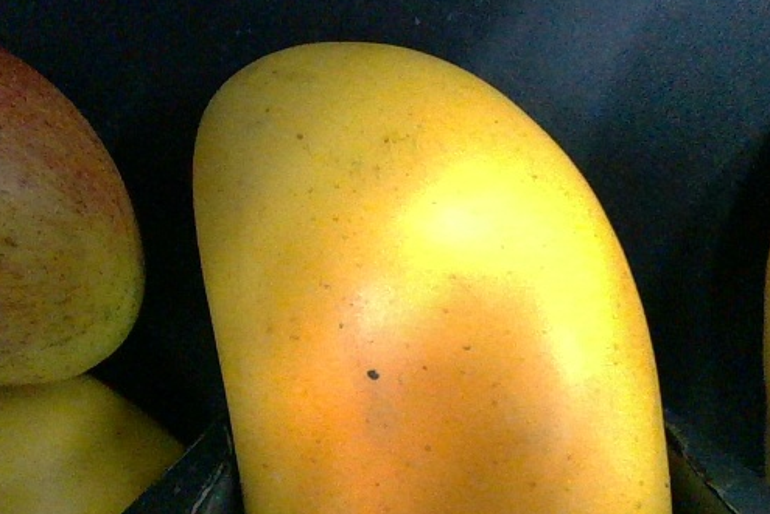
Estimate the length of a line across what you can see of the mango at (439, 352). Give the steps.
Physical span: about 5.5 cm
Edges: (224, 381), (646, 325)
Span in the image = sqrt((646 - 224)^2 + (381 - 325)^2) = 426 px
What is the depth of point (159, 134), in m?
0.122
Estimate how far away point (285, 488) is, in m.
0.075
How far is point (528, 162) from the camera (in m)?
0.076
